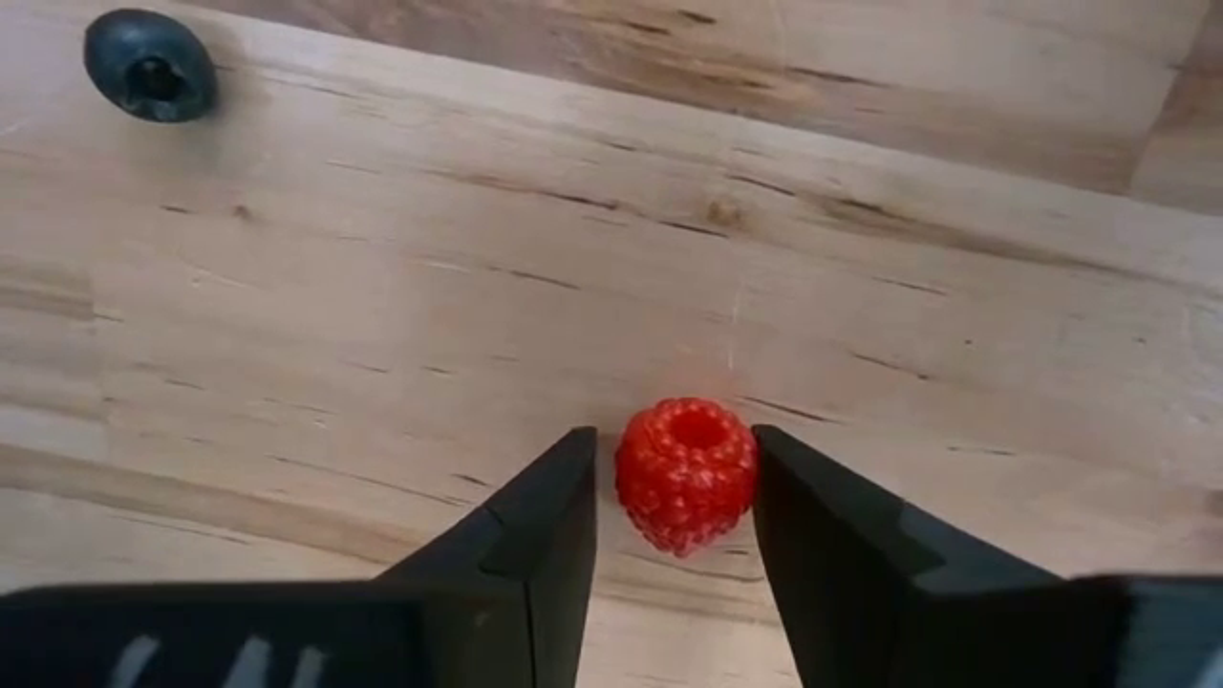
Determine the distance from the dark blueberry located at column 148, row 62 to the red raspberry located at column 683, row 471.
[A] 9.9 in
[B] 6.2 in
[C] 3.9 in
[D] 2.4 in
[C] 3.9 in

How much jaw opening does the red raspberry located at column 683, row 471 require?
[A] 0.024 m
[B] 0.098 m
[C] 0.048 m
[A] 0.024 m

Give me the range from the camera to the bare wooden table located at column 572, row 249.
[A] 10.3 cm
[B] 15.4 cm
[A] 10.3 cm

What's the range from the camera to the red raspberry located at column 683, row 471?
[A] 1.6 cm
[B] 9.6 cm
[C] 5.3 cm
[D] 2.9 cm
[B] 9.6 cm

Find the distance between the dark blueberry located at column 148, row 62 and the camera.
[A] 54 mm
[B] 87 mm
[B] 87 mm

